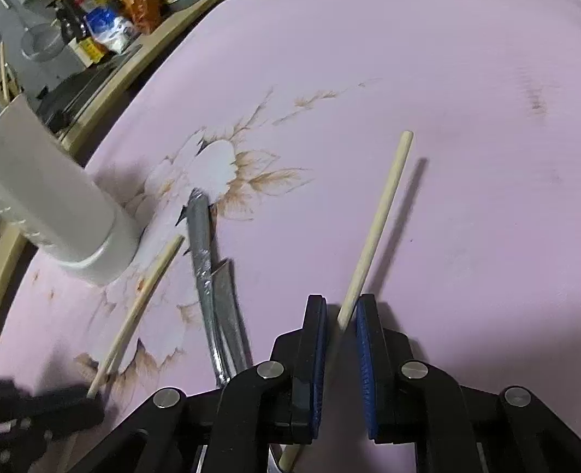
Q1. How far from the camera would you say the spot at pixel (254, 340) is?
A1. Approx. 14.0 centimeters.

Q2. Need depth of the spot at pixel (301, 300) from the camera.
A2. Approx. 13.8 centimeters.

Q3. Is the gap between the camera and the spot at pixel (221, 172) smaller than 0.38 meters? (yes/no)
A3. Yes.

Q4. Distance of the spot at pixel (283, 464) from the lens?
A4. Approx. 10.4 centimeters.

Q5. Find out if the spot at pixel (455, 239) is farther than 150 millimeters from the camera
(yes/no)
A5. No.

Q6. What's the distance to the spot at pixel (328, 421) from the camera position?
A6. Approx. 10.8 centimeters.

